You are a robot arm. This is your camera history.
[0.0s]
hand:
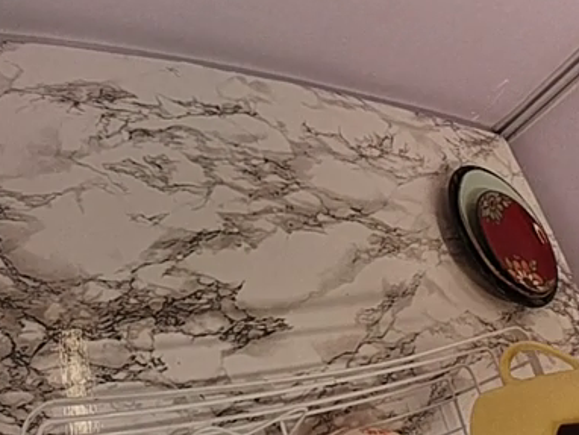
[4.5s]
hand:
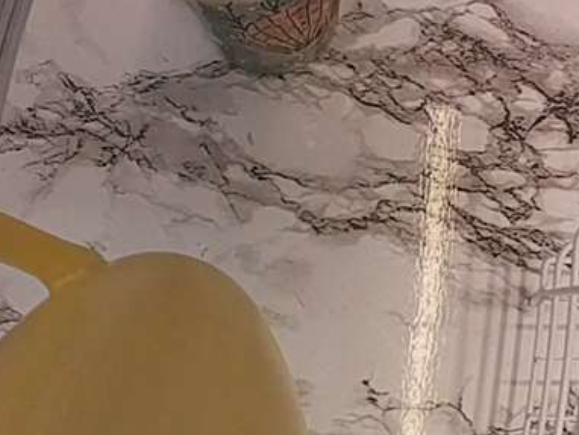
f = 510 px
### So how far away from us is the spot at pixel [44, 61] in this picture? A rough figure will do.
It's roughly 302 mm from the lens.

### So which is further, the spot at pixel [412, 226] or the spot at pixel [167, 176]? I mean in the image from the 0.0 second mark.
Farther: the spot at pixel [412, 226]

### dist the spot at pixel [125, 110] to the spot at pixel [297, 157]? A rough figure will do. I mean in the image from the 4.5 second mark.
Roughly 108 mm.

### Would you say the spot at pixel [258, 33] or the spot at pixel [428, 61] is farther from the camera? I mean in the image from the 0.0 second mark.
The farther one is the spot at pixel [428, 61].

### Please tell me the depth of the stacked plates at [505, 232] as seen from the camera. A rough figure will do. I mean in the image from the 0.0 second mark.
Looks like 645 mm.

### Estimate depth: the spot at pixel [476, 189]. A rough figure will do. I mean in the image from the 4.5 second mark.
That's 263 mm.

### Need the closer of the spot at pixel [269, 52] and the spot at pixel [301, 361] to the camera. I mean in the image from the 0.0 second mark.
The spot at pixel [301, 361], by the look of it.

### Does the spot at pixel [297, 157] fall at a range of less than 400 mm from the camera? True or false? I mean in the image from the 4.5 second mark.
True.

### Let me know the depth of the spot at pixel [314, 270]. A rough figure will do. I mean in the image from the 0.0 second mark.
It's about 490 mm away.

